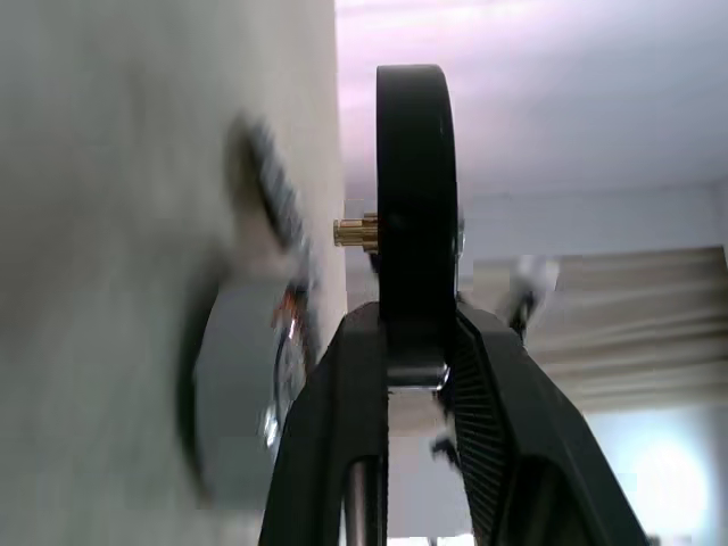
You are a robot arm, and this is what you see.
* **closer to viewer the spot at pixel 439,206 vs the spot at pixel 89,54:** spot at pixel 439,206
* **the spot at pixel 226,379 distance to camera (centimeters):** 13.8
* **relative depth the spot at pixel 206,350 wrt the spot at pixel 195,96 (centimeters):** -2.7
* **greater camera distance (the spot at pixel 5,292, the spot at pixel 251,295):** spot at pixel 251,295
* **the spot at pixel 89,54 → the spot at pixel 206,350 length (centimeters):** 8.6
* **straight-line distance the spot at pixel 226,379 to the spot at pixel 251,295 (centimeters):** 3.2
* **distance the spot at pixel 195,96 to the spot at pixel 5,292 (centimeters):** 11.3
